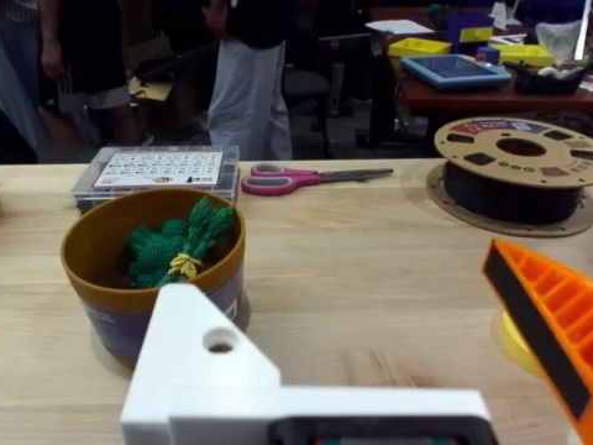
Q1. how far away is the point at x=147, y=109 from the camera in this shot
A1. 294.0 cm

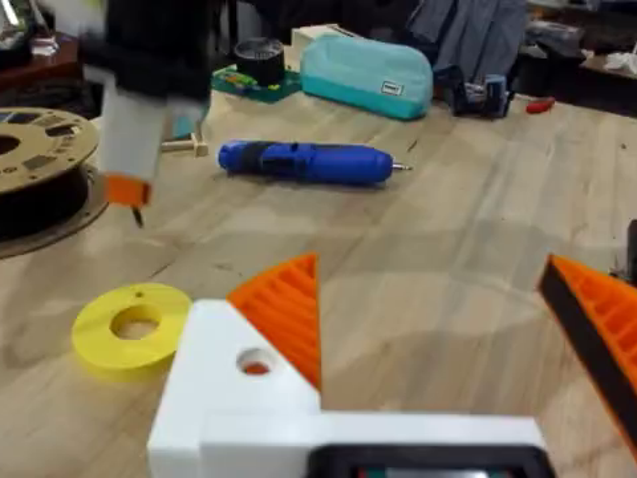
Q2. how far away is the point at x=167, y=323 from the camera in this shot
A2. 36.3 cm

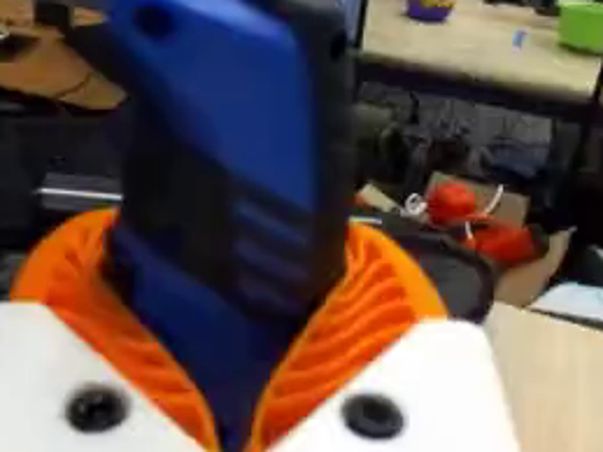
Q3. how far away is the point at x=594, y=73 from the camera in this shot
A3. 221.7 cm

